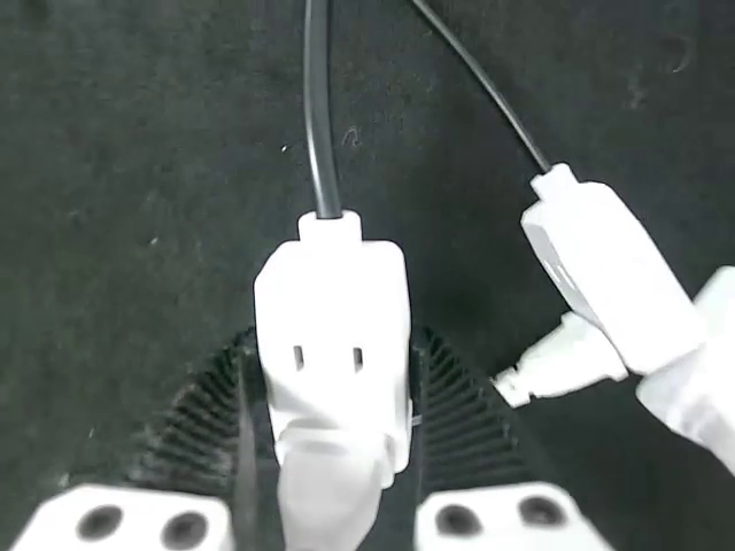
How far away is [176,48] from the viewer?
142mm

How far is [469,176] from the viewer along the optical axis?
14.9 centimetres

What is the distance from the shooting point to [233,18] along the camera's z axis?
14.1 centimetres

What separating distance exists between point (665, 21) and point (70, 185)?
0.171m

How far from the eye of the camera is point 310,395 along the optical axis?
0.116m

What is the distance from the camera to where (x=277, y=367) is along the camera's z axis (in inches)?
4.54

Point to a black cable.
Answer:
(316,103)

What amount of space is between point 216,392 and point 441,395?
0.044 meters

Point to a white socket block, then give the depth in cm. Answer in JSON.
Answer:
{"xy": [331, 276], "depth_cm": 11.2}

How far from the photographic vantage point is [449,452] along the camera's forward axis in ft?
0.289

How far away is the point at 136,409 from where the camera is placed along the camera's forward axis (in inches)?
6.47

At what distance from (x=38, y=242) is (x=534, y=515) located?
0.489 ft

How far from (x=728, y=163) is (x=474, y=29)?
8.1 cm

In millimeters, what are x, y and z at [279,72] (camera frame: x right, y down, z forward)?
(-22, -53, 143)

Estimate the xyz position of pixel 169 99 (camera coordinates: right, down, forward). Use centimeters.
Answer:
(-5.3, -4.7, 14.5)

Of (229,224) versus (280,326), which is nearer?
(280,326)

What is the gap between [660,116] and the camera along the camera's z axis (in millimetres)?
145

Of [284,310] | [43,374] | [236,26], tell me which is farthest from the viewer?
[43,374]

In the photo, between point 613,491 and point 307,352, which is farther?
point 613,491

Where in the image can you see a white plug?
[597, 287]
